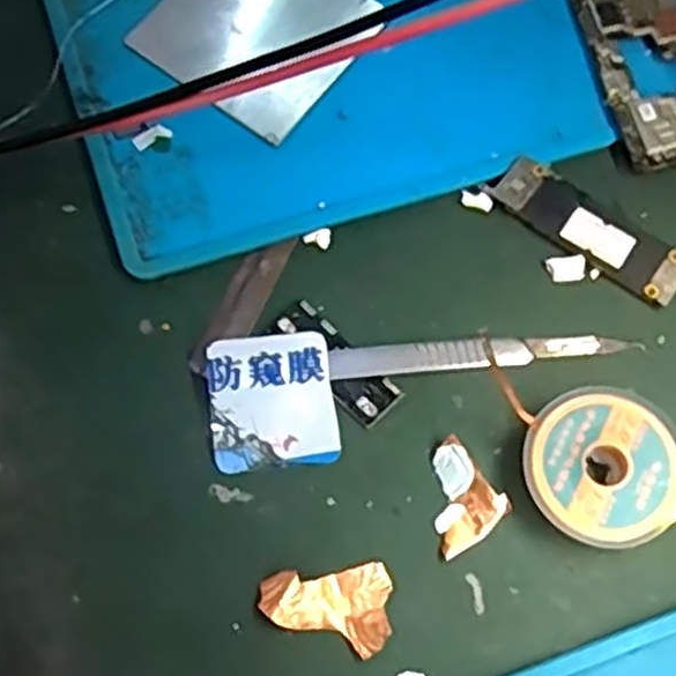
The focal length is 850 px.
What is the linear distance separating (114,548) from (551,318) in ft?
0.492

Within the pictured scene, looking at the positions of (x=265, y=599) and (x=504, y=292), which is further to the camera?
(x=504, y=292)

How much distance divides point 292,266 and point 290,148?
42 mm

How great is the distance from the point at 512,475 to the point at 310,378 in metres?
0.066

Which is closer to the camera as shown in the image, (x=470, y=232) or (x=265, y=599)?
(x=265, y=599)

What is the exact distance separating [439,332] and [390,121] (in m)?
0.077

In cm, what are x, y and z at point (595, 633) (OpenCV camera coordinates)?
(7.2, 8.3, 23.3)

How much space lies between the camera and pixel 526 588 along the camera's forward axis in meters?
0.238

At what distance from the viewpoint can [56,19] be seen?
0.300 m

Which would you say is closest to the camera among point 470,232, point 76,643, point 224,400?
point 76,643

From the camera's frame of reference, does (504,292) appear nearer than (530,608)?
No

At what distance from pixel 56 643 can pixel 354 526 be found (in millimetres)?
90

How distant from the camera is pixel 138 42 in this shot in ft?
0.982

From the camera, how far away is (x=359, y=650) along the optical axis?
229 mm

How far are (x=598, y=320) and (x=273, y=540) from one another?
12.2 centimetres

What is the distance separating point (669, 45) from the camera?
30.2 centimetres

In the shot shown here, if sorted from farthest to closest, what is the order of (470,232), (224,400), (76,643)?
(470,232)
(224,400)
(76,643)

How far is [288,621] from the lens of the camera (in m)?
0.229

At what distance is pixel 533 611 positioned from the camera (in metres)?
0.236

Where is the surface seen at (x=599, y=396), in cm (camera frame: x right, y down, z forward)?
(7.6, 1.8, 24.9)

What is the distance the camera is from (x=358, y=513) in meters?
0.245

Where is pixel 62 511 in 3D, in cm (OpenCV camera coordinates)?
(-8.0, 5.0, 23.9)

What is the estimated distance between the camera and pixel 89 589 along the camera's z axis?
9.15 inches
